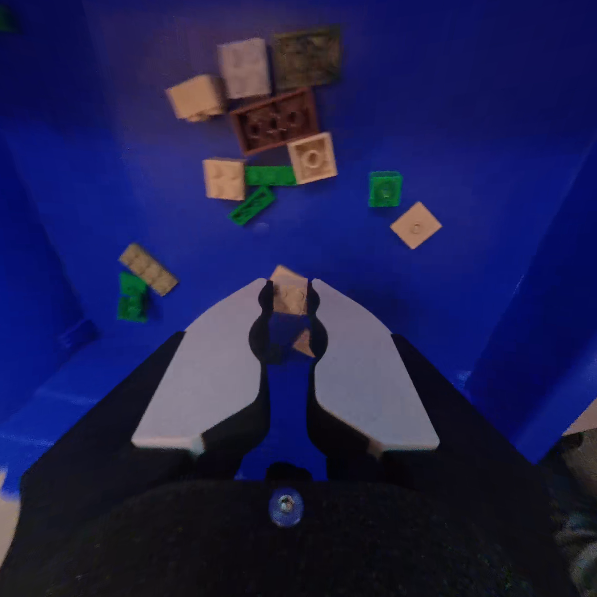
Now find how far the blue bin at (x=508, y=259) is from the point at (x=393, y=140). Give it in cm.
roughly 8.0 cm
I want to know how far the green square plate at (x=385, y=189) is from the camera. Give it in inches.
The camera is 4.9 in from the green square plate at (x=385, y=189).
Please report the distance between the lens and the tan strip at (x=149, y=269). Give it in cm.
17.0 cm from the camera.
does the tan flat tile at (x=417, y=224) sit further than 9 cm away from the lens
Yes.
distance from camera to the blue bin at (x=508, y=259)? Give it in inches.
I'd estimate 5.7 in.
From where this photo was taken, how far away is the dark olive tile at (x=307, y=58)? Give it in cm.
11.0 cm from the camera.
